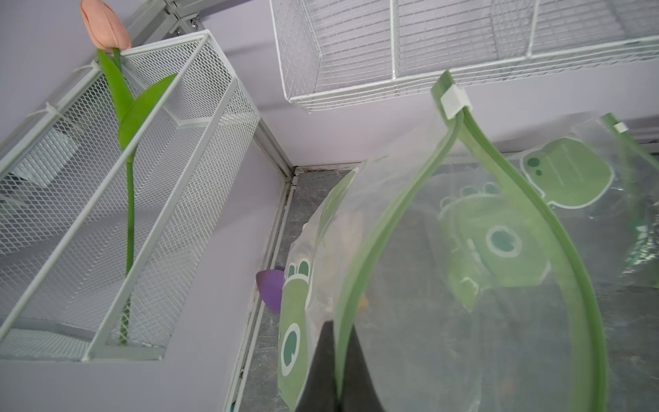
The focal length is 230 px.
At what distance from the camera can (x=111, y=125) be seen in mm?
277

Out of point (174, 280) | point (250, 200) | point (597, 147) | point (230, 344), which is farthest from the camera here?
point (250, 200)

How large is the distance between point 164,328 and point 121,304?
0.154ft

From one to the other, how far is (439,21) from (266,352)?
1.945 ft

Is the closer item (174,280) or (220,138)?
(174,280)

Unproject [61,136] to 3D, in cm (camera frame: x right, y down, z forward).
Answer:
(-28.7, -6.6, 24.5)

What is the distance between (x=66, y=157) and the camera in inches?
9.68

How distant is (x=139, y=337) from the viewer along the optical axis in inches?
6.75

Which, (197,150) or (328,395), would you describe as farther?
(197,150)

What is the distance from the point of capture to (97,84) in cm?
27.1

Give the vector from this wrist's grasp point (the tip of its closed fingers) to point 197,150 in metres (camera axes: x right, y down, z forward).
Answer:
(-0.120, -0.094, 0.109)

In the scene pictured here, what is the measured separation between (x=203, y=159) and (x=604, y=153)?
0.524 m

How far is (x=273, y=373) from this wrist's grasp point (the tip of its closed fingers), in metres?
0.418

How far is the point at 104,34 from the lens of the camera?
0.259 meters

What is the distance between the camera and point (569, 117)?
0.420 m

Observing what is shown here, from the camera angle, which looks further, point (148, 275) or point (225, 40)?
point (225, 40)

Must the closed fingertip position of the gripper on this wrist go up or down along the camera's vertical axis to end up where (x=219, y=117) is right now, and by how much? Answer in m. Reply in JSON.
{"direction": "up", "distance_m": 0.130}

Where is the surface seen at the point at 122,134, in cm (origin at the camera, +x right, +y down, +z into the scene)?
(-23.5, -7.2, 25.9)

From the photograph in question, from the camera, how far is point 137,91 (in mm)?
299

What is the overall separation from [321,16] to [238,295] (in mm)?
505

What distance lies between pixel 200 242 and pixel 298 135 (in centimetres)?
40.2

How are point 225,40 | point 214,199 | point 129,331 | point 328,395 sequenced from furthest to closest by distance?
point 225,40 → point 214,199 → point 129,331 → point 328,395

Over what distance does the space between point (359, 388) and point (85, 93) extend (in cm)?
38.8

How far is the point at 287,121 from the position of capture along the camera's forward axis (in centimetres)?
54.2

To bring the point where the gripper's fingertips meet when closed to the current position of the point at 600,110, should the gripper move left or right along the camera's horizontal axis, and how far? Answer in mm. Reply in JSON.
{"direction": "right", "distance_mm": 465}

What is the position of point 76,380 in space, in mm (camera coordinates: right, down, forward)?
(-298, 194, 269)

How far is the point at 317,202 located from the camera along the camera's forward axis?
564 mm
